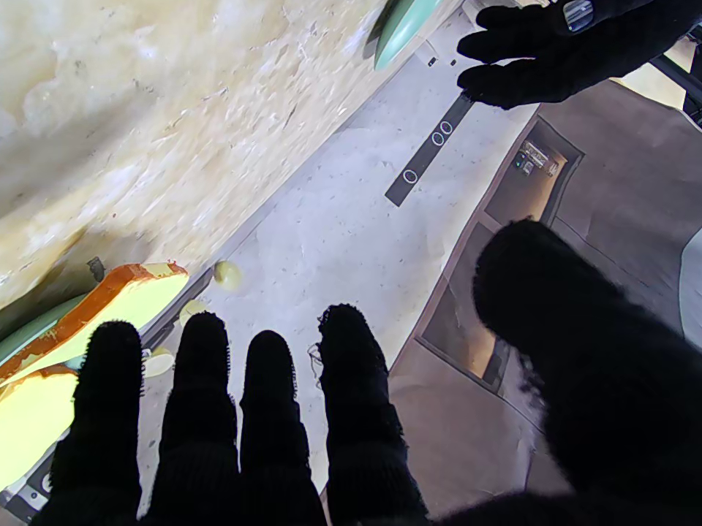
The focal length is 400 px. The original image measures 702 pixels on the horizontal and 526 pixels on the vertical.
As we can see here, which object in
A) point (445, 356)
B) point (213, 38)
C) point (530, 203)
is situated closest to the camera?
point (213, 38)

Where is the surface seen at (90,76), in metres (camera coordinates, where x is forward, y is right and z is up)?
(0.122, -0.087, 0.063)

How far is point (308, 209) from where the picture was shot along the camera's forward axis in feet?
2.22

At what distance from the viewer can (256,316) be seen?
57.7 centimetres

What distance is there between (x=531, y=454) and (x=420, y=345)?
23.1cm

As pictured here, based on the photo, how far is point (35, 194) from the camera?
13.8 centimetres

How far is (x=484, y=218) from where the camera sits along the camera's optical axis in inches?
32.29

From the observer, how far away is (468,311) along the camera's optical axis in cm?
72.5

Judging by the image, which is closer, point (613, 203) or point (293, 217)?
point (293, 217)

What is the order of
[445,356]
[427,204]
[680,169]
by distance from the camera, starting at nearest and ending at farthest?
[445,356]
[427,204]
[680,169]

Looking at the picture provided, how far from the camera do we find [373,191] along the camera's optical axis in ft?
2.43

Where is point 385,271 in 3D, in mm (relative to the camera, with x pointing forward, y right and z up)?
(695, 55, -14)

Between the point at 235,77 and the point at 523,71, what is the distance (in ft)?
0.64

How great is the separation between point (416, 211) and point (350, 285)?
0.20 meters

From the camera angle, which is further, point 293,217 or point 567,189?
point 567,189

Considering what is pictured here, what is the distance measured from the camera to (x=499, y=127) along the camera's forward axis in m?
0.92

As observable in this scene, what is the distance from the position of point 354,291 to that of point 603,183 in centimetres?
67.1

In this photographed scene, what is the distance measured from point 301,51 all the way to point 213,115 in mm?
94

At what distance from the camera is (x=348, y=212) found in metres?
0.71

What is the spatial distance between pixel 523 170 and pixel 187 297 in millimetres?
739

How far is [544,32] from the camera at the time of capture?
306 millimetres

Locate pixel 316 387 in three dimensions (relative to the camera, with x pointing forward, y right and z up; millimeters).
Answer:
(581, -51, -181)

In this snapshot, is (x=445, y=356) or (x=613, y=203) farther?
(x=613, y=203)
